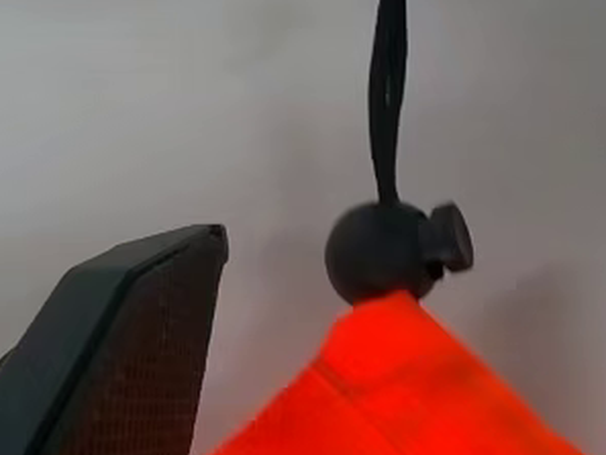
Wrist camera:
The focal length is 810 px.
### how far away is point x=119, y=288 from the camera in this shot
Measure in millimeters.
77

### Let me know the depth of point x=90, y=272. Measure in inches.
3.2

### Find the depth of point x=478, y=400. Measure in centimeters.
10.8

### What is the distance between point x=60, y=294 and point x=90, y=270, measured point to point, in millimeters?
5

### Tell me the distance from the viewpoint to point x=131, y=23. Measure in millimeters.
164

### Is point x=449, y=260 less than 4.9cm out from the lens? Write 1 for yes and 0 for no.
0

